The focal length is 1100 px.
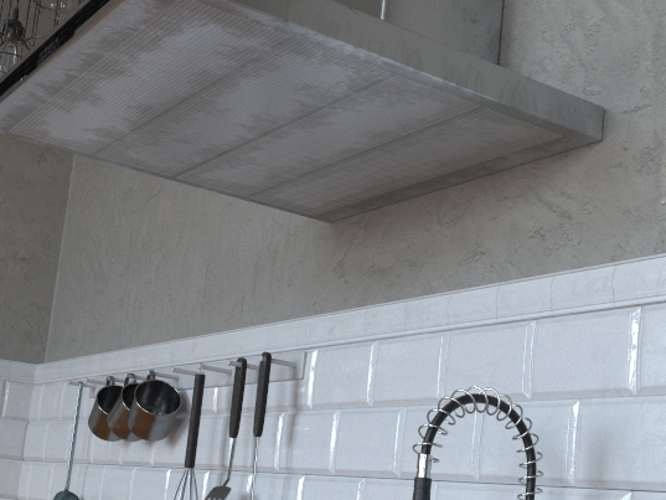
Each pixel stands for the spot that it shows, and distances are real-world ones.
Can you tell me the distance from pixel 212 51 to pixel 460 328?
60cm

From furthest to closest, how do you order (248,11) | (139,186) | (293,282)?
(139,186) → (293,282) → (248,11)

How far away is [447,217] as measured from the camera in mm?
1882

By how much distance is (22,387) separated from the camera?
3359 millimetres

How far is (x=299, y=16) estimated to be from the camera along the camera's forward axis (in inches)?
52.9

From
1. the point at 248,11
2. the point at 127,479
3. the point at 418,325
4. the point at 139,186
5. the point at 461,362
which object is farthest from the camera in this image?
the point at 139,186

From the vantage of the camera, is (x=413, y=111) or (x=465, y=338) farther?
(x=465, y=338)

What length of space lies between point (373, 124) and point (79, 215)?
79.8 inches

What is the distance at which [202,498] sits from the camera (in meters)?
2.30

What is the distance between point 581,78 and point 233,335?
0.98 metres

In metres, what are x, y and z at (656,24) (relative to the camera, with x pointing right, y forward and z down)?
(0.45, 1.58, -0.31)

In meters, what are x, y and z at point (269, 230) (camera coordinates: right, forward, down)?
(-0.14, 2.40, -0.04)

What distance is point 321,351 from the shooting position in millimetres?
2038

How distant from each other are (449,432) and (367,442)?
21 centimetres

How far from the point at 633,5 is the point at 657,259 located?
1.36 feet

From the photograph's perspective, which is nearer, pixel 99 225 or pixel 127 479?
pixel 127 479

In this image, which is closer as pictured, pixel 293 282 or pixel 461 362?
pixel 461 362

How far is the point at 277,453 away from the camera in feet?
6.88

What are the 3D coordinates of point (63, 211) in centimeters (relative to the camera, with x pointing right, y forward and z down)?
(-88, 357, -13)

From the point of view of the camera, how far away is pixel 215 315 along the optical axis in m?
2.53

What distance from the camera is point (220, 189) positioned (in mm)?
2027

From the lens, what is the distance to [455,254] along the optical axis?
1840 millimetres

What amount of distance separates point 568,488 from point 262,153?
0.73 meters
